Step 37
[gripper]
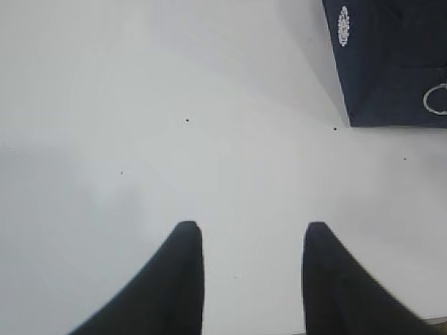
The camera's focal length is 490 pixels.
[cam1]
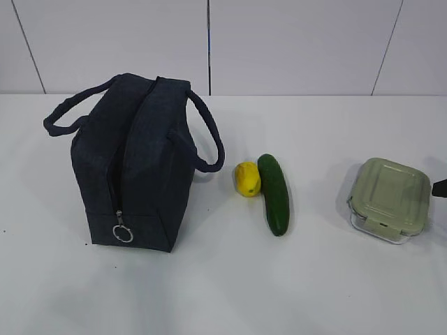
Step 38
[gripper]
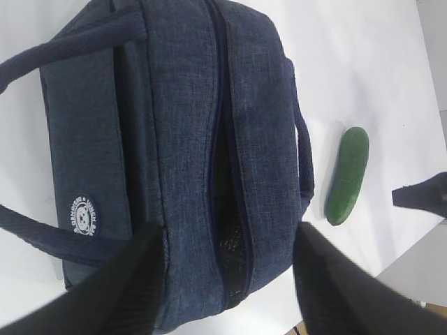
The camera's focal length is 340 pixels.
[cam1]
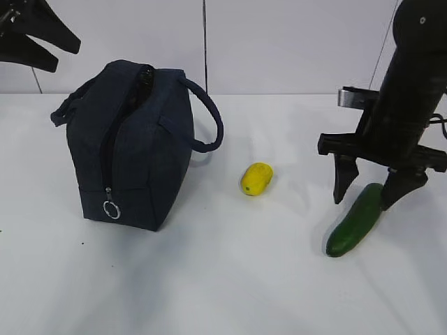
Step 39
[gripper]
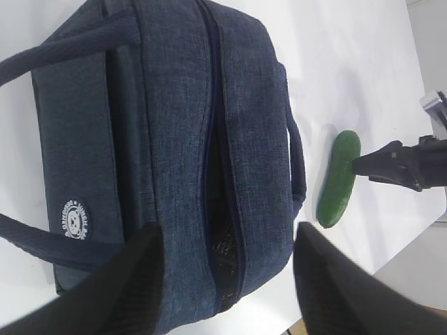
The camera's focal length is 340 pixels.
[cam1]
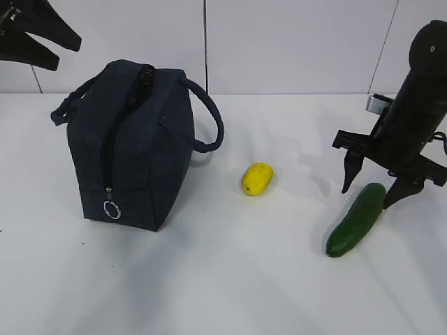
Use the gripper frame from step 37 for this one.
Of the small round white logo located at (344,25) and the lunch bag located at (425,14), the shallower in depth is the lunch bag.
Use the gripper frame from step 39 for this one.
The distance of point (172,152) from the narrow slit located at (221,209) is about 6.3 cm.
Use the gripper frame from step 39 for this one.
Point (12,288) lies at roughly 30.0 cm from the camera.
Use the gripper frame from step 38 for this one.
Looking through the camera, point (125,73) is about 19.4 cm away.
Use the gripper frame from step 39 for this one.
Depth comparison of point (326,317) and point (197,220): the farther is point (197,220).
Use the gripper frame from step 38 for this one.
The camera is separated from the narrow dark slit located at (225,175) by 23.0 cm.
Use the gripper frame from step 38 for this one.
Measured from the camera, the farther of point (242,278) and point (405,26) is point (405,26).
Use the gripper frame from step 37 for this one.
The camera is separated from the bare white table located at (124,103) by 47.9 cm.
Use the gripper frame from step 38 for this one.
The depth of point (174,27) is 18.5 cm.
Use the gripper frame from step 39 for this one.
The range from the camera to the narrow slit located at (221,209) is 23.1 cm.
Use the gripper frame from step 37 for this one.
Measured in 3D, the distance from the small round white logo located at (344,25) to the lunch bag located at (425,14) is 11.1 cm.
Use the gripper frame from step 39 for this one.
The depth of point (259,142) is 23.7 cm.
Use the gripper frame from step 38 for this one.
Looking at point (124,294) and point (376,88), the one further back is point (376,88).
